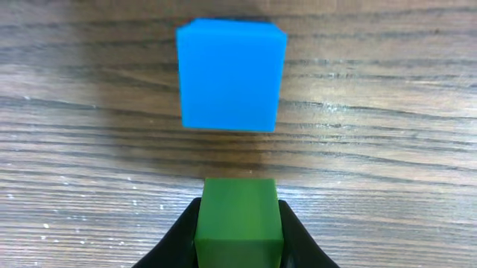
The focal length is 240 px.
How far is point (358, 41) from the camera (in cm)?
8.2
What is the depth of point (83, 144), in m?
0.103
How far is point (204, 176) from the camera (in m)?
0.111
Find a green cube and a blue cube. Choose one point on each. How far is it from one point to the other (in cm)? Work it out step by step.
Green cube: pixel (239, 235), depth ~ 7.5 cm
Blue cube: pixel (231, 51), depth ~ 5.8 cm
Difference in the image plane ~ 5.1 cm
Depth difference = 7.5 - 5.8 = 1.7 cm
Distance = sqrt(difference in the image plane**2 + depth difference**2) = sqrt(5.1**2 + 1.7**2) = 5.4 cm
